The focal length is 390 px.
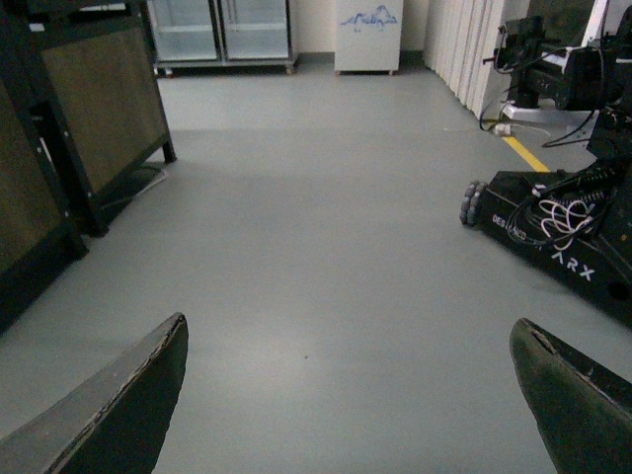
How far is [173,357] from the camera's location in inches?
3.50

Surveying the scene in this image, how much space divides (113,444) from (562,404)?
0.088m

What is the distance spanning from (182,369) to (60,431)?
0.035 meters

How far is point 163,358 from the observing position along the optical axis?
84 mm

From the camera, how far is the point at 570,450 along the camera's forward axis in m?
0.080

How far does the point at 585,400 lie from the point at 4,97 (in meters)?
1.256

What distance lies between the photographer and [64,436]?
0.200 feet

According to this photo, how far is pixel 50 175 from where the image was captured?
109.9cm

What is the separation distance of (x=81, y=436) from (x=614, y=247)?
959mm

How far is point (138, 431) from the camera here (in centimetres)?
7.7

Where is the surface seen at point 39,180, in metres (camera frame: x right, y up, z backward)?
(-0.759, 0.169, -1.066)

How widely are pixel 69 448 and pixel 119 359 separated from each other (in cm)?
2.0

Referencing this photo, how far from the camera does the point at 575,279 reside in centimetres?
89.3

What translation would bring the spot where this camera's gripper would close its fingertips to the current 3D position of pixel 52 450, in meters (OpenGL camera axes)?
(-0.047, -0.009, 0.042)

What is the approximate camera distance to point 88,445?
63 millimetres

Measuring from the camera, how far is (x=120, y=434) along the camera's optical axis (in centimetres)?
7.1

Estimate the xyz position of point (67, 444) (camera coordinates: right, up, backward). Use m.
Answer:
(-0.038, -0.031, -0.060)

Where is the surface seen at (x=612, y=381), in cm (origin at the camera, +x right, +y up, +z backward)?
(5.6, -2.7, -7.4)
